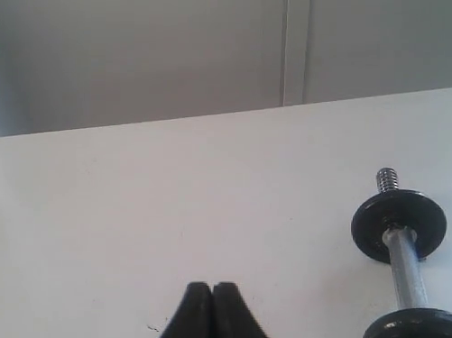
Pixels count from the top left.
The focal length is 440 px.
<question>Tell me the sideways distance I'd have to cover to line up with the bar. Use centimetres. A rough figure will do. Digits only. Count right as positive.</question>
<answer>18</answer>
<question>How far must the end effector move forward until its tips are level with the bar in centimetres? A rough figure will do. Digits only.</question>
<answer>24</answer>
